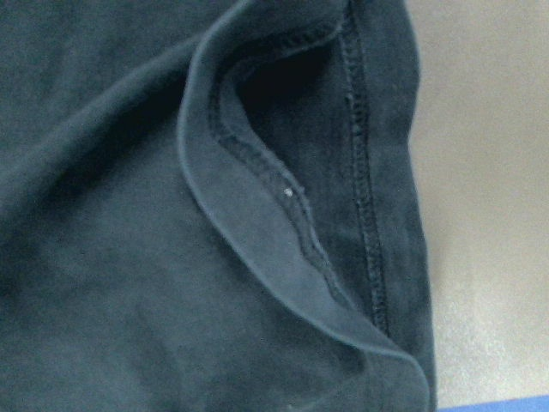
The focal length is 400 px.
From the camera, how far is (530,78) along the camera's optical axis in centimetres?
12.4

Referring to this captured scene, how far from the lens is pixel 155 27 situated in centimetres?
11.9

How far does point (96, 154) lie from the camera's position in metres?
0.131

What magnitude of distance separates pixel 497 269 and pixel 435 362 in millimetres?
43

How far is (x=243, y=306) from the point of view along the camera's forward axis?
14.9 cm

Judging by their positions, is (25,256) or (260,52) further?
(25,256)

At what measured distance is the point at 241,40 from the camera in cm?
11.2

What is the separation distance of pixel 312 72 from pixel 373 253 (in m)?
0.065

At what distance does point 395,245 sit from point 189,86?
0.087 meters

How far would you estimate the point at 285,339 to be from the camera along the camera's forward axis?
152 millimetres

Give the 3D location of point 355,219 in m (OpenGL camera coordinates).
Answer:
(0.028, -0.005, -0.137)

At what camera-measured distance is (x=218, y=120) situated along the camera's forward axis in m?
0.123

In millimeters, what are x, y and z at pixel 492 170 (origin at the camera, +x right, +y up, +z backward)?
(72, 11, -132)

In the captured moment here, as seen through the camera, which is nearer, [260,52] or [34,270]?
[260,52]

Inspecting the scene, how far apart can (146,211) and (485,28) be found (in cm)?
12.4

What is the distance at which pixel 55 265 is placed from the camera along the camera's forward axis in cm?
14.5

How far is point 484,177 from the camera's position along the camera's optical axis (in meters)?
0.132

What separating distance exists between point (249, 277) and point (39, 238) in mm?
75

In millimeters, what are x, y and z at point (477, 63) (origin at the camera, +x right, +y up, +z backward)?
(63, 44, -123)

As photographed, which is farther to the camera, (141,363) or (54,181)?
(141,363)

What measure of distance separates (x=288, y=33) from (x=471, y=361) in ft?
0.443
